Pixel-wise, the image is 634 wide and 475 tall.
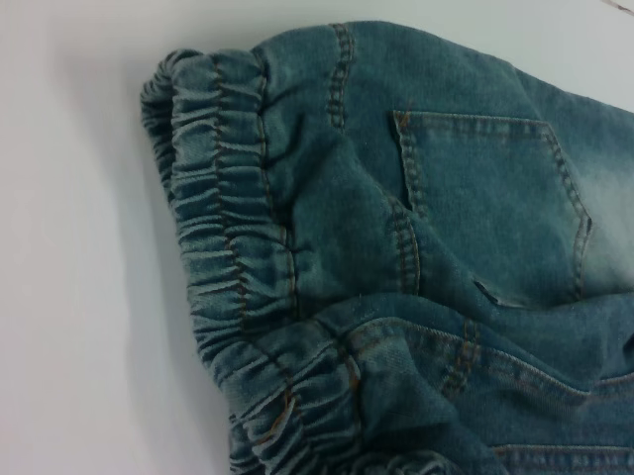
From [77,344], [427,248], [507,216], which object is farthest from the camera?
[507,216]

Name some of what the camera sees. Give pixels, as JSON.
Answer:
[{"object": "ruffled band", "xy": [232, 287]}]

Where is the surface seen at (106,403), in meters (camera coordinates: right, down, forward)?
(-0.066, 0.053, 0.197)

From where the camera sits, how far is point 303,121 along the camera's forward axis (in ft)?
0.824

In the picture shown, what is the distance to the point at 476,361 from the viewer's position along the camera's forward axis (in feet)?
0.816

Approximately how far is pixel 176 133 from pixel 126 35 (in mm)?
54

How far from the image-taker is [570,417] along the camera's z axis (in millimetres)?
273

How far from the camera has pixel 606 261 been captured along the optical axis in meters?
0.339

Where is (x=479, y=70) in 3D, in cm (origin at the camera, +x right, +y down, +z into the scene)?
(9.0, -9.0, 32.1)

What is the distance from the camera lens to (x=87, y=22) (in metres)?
0.234

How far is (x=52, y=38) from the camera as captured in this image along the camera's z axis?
225mm

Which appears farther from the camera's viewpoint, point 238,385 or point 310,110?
point 310,110

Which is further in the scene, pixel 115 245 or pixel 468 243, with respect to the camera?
pixel 468 243

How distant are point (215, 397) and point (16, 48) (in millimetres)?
143

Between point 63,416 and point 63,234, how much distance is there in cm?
6.0

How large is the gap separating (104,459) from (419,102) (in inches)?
8.22

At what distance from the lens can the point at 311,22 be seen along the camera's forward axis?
299mm

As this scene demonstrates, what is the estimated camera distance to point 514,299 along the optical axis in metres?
0.288
